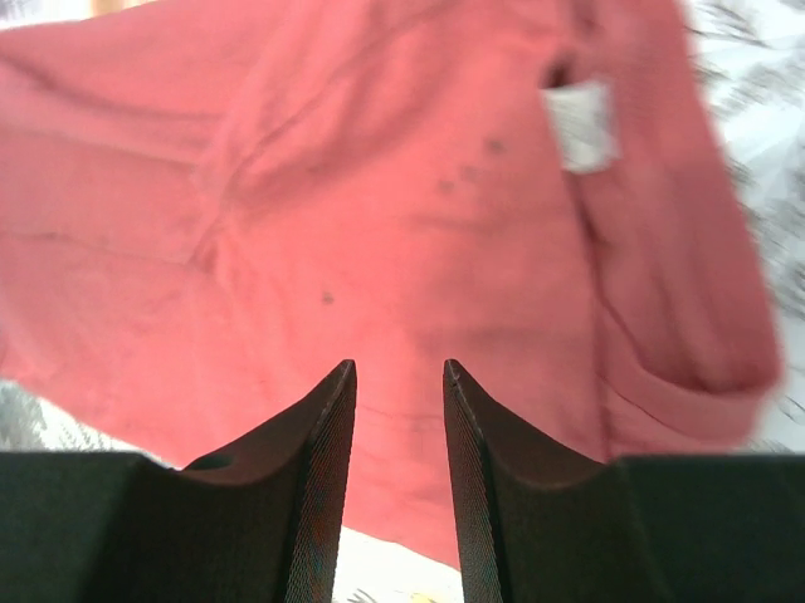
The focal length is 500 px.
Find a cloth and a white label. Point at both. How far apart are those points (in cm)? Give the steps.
Cloth: at (258, 194), depth ≈ 22.6 cm
White label: at (580, 107), depth ≈ 14.7 cm
Gap in the image plane ≈ 12.0 cm
Depth gap = 22.6 - 14.7 = 7.9 cm
Total distance = √(gap in the image plane² + depth gap²) = √(12.0² + 7.9²) = 14.4 cm
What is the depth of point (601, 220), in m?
0.160
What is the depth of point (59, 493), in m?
0.033
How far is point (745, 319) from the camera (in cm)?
14.9
